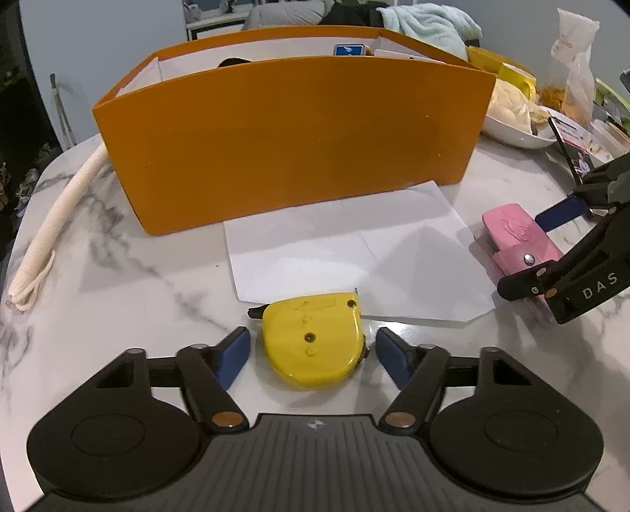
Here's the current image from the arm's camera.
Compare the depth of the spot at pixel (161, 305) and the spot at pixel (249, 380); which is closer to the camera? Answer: the spot at pixel (249, 380)
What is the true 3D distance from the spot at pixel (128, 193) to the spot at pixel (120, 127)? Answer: 53 millimetres
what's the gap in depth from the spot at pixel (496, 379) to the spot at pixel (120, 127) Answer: 55 millimetres
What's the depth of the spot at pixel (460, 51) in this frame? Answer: 502 millimetres
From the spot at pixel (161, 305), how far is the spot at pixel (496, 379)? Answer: 190 millimetres
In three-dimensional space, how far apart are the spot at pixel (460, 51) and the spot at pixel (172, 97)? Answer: 700 millimetres
